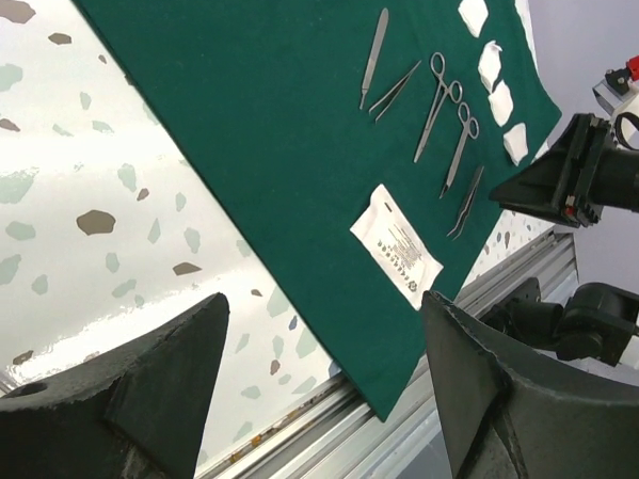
Q1. Would a 8.9 cm advance of the TCP along its approach vector fall short of the cloth seen at (245, 58)? (yes/no)
A1. Yes.

Q2. Project the fingertip-to-white printed paper packet seen at (382, 228) vector onto the approach axis: how long is it?
A2. 18.3 cm.

Q3. lateral offset of the cloth seen at (245, 58) from the end effector's fingertips.
A3. Left by 6.5 cm.

Q4. lateral offset of the white printed paper packet seen at (382, 228) from the end effector's fingertips.
A4. Right by 4.2 cm.

